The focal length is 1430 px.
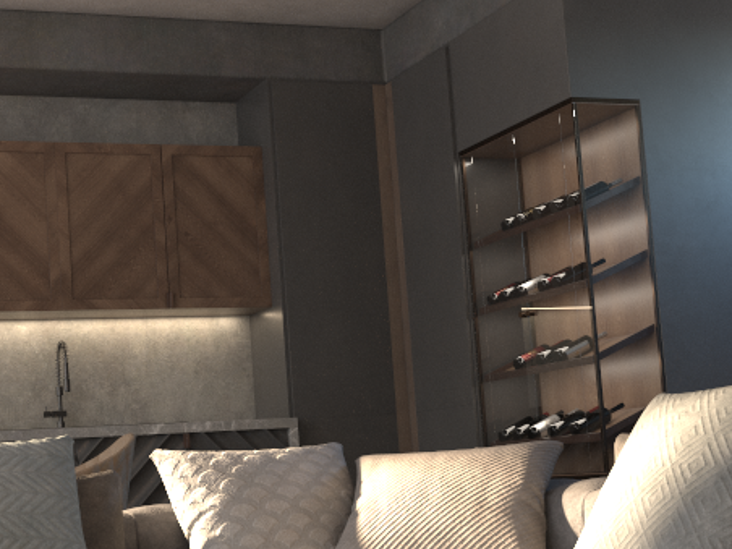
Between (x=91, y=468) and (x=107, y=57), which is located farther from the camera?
(x=107, y=57)

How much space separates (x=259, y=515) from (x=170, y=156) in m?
4.35

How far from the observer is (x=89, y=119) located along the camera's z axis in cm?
764

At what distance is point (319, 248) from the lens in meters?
7.53

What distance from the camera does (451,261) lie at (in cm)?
719

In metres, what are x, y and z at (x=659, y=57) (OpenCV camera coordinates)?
(1.28, -0.95, 6.50)

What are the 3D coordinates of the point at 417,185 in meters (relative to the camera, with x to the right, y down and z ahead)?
(0.26, -0.46, 7.52)

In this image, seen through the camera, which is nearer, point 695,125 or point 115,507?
point 115,507

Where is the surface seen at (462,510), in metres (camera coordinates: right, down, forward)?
(0.22, 0.53, 3.25)

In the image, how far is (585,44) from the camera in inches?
250

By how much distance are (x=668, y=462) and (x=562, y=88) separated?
397 centimetres

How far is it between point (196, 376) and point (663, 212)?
105 inches

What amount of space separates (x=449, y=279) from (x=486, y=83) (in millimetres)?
988

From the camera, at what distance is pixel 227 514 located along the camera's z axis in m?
3.30

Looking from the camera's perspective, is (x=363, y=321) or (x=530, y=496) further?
(x=363, y=321)

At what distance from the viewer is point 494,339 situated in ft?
22.5

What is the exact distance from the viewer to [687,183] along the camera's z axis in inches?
254

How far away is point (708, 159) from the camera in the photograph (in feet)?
21.4

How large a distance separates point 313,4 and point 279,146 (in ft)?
2.46

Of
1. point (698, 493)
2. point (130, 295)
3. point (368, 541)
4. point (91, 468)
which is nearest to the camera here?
point (698, 493)

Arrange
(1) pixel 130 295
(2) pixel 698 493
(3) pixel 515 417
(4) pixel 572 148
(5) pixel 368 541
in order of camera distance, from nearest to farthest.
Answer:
1. (2) pixel 698 493
2. (5) pixel 368 541
3. (4) pixel 572 148
4. (3) pixel 515 417
5. (1) pixel 130 295

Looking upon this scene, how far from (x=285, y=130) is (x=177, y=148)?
0.58 m

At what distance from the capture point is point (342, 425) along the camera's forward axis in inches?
293
